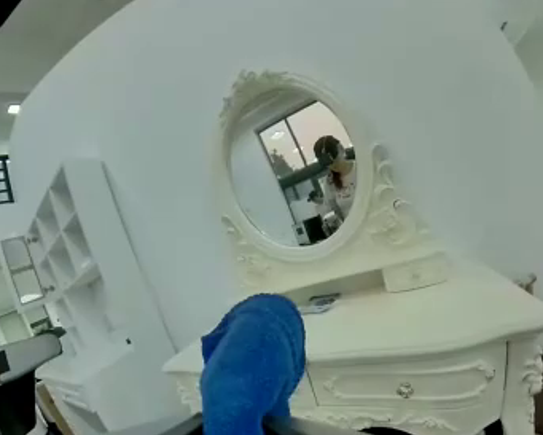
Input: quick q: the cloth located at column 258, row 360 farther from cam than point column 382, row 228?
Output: no
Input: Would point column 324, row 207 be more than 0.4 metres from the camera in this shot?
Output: yes
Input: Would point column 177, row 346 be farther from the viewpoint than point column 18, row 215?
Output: no
